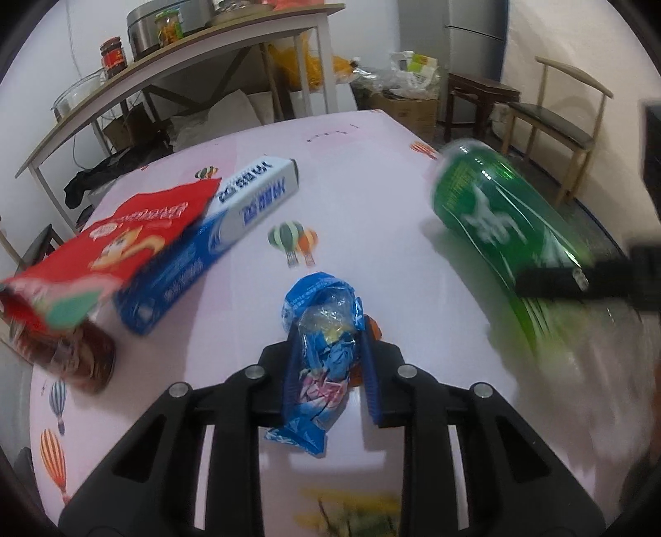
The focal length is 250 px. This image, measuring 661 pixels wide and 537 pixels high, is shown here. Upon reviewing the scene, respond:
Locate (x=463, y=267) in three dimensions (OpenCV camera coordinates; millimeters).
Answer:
(94, 3, 164)

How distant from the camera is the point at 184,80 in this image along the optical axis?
1050 mm

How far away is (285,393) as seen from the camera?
7.2 cm

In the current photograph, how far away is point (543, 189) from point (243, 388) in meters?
1.492

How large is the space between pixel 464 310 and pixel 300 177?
205 mm

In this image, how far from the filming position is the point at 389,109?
113.9cm

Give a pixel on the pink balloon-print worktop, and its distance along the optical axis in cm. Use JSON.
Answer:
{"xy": [372, 215], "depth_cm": 20.8}

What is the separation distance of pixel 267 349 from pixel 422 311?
0.097 meters

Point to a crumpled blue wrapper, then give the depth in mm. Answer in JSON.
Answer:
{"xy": [320, 331], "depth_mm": 105}

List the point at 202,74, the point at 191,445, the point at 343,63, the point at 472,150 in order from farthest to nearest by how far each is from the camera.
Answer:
the point at 343,63, the point at 202,74, the point at 472,150, the point at 191,445

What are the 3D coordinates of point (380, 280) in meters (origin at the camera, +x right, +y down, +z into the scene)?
(0.032, 0.011, 0.165)

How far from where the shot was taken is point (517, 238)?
0.333 feet

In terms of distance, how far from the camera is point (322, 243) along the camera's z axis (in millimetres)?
193

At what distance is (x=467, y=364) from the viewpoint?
4.73 inches

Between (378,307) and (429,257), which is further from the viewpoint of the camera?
(429,257)

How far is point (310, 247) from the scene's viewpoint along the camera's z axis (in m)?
0.191

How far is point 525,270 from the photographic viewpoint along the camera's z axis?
0.306 feet

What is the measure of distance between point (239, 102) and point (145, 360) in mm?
1185

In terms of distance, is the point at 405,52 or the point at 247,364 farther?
the point at 405,52
